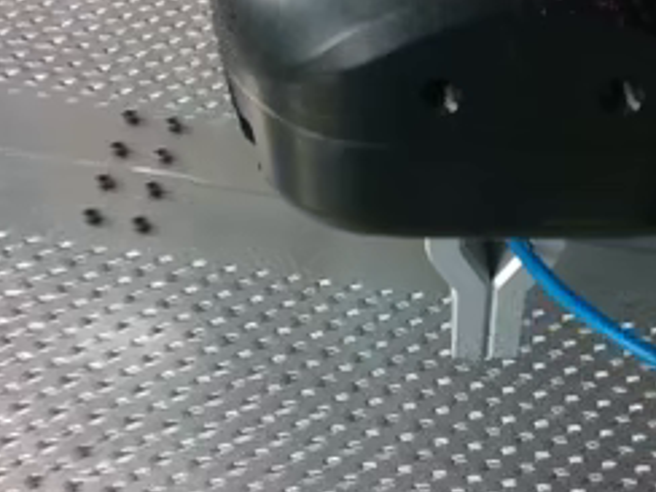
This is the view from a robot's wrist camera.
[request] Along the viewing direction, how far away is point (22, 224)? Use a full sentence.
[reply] Point (22, 224) sits 54 cm from the camera.
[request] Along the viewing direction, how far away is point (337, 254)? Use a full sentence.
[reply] Point (337, 254) sits 54 cm from the camera.
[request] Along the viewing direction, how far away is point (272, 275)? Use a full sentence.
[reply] Point (272, 275) sits 53 cm from the camera.
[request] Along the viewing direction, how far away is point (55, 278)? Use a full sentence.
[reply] Point (55, 278) sits 52 cm from the camera.
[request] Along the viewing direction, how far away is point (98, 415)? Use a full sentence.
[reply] Point (98, 415) sits 47 cm from the camera.
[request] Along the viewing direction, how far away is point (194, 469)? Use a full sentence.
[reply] Point (194, 469) sits 45 cm from the camera.
